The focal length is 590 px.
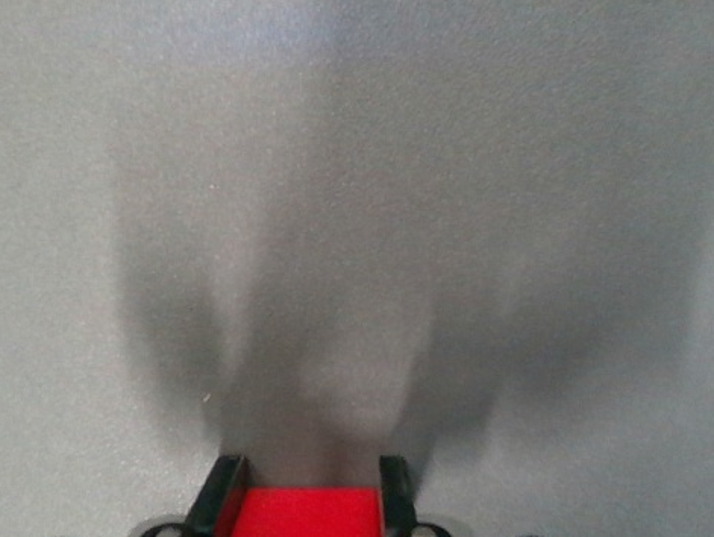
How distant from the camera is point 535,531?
0.16 meters

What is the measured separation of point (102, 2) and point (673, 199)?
0.457 feet

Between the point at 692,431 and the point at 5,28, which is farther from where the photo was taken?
the point at 692,431

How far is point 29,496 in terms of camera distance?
15.2 cm

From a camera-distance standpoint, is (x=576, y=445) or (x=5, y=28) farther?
(x=576, y=445)

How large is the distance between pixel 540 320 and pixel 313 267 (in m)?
0.06

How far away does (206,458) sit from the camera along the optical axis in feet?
0.49

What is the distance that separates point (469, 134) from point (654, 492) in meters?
0.11

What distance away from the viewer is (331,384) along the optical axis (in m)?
0.15

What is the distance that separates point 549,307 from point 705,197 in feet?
0.15

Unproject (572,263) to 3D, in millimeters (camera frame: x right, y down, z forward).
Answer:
(52, -1, 144)

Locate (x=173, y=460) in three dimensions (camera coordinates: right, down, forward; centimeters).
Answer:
(-4.8, 5.1, 15.1)

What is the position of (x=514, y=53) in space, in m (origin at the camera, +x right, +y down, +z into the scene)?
(0.035, -0.048, 0.135)

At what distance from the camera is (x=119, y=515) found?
6.03 inches

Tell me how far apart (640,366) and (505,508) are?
5.2cm

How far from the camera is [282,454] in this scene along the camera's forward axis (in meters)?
0.15

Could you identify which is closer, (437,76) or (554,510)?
(437,76)

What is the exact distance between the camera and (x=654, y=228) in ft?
0.47

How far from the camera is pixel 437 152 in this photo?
139mm

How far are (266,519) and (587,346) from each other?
9.0 cm

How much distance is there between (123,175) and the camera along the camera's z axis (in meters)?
0.14
